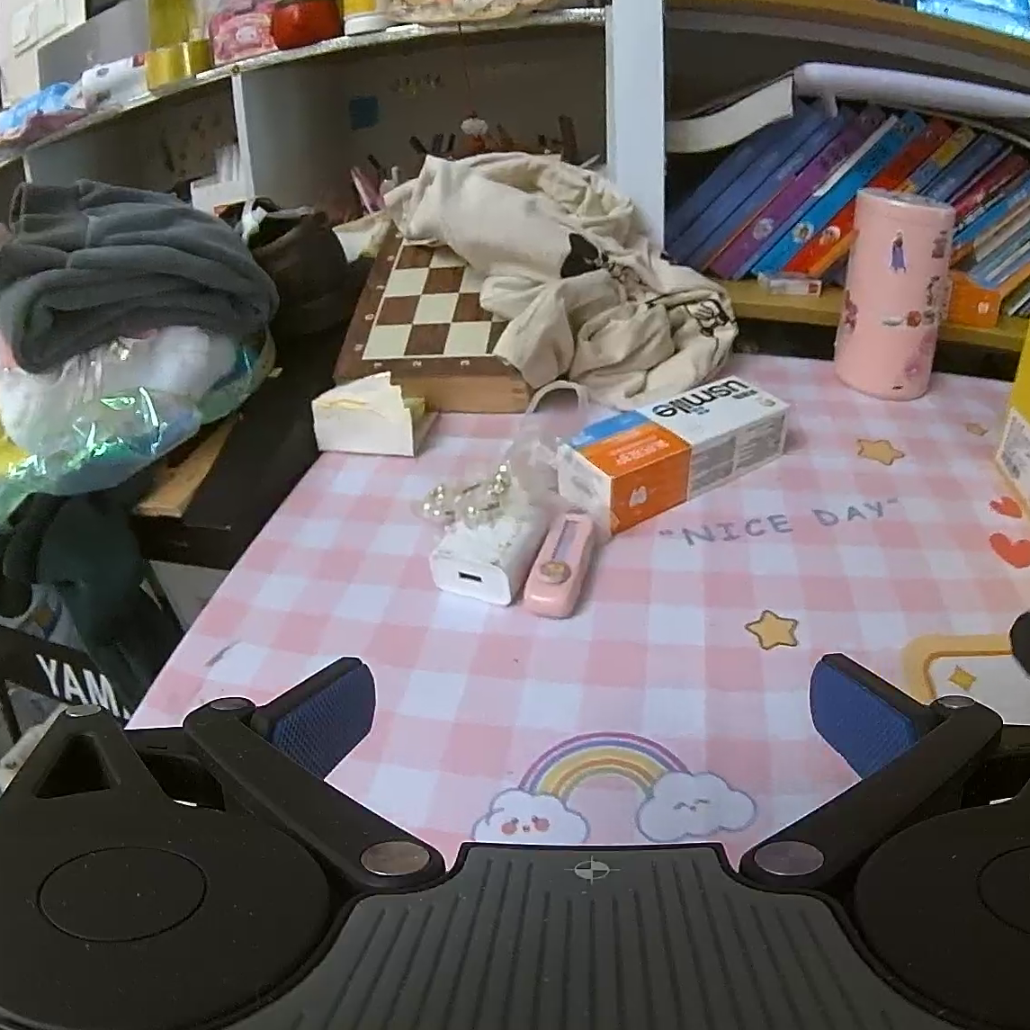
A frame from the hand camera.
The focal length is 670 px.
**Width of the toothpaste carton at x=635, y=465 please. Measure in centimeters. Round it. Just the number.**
6

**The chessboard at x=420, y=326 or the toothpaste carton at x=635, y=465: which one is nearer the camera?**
toothpaste carton

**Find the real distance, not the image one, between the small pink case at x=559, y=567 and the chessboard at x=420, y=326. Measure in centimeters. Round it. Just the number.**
25

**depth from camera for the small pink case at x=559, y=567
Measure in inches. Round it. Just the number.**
13

